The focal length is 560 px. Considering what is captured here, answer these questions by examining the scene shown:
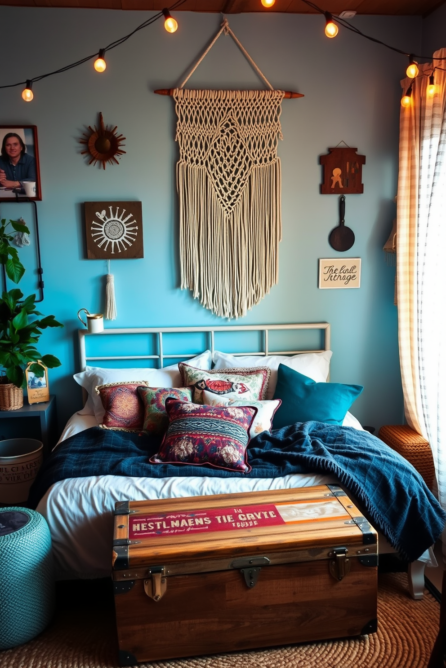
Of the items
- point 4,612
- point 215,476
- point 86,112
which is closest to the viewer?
point 4,612

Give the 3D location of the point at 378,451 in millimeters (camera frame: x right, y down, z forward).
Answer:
(695, 524, 2486)

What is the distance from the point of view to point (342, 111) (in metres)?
3.29

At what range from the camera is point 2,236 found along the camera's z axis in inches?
116

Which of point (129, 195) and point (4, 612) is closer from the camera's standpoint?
point (4, 612)

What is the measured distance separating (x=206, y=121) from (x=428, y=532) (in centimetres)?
240

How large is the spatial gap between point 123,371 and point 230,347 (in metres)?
0.68

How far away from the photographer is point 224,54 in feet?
10.3

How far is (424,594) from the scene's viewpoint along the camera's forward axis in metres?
2.39

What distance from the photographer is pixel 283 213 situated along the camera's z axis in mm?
3336

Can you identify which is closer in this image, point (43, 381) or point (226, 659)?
point (226, 659)

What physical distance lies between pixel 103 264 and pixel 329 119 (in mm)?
1579

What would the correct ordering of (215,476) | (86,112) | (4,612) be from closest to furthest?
(4,612), (215,476), (86,112)

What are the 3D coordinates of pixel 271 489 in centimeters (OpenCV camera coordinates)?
(20, 65, 234)

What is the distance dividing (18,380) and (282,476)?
4.80 ft

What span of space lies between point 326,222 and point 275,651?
2.31 m

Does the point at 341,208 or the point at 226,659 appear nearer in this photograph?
the point at 226,659

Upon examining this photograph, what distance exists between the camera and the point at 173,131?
10.5 ft

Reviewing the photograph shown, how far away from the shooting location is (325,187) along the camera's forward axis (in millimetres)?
3314

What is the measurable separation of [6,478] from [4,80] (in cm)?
216

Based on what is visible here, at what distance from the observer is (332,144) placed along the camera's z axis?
3309 mm

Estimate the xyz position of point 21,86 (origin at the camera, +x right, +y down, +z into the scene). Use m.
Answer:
(-1.11, -1.37, 3.07)

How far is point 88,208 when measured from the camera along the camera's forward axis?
3.18 metres
